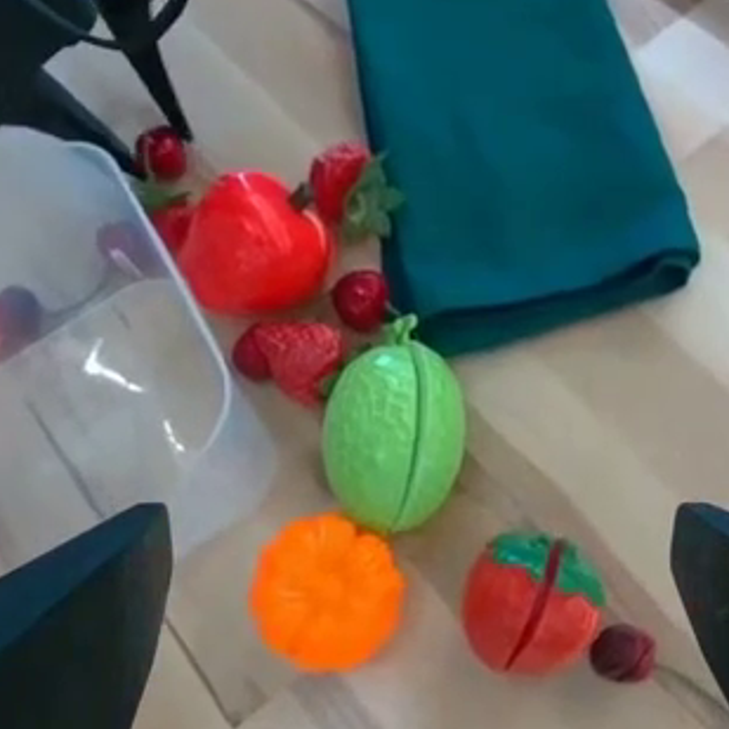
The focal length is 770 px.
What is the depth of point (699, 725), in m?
0.249
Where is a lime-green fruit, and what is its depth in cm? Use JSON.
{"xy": [395, 437], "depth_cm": 25.7}
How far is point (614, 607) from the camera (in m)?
0.266
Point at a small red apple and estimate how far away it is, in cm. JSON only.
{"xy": [532, 600], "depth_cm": 23.4}
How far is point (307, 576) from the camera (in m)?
0.252
